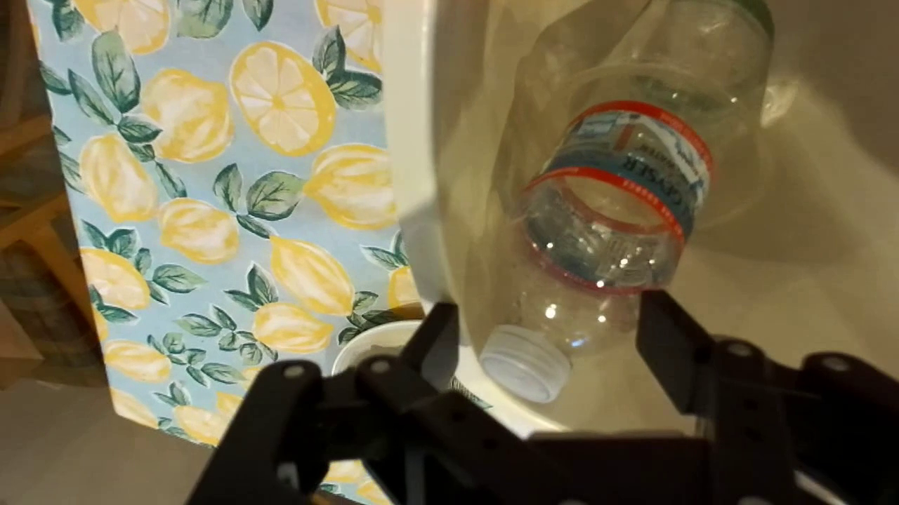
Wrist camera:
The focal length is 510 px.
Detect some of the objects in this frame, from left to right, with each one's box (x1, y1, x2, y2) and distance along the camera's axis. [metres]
1. wooden chair: [0, 0, 93, 377]; 1.078 m
2. clear plastic bottle: [480, 0, 773, 403]; 0.182 m

